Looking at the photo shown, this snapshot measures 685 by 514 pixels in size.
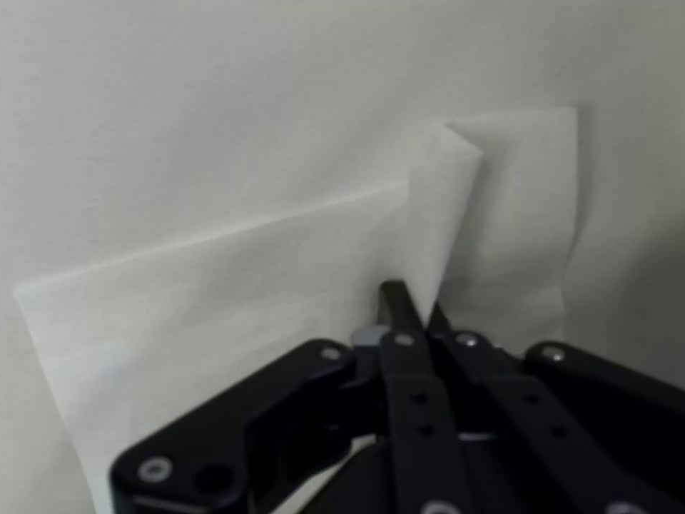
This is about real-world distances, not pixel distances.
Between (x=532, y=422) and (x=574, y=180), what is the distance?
0.334 ft

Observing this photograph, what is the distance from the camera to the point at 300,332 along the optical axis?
174mm

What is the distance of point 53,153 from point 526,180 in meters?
0.14

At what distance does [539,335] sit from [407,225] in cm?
6.3

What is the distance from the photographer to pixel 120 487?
0.255 feet

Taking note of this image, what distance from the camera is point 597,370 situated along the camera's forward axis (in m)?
0.12

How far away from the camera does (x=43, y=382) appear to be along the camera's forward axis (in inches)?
6.47

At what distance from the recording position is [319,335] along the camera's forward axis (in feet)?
0.57

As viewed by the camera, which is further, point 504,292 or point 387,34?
point 504,292

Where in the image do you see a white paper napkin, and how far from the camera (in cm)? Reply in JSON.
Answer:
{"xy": [160, 315], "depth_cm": 16.3}

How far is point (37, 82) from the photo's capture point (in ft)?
0.45

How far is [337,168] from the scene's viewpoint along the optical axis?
158 millimetres

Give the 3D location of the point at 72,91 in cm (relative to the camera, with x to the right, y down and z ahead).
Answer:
(-7.5, -4.6, 14.0)

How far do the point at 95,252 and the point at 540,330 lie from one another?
148 millimetres

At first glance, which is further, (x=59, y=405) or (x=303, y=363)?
(x=59, y=405)

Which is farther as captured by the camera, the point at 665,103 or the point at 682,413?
the point at 665,103

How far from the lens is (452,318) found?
179mm

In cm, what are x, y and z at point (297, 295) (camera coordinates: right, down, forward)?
(-1.5, 1.2, 16.9)
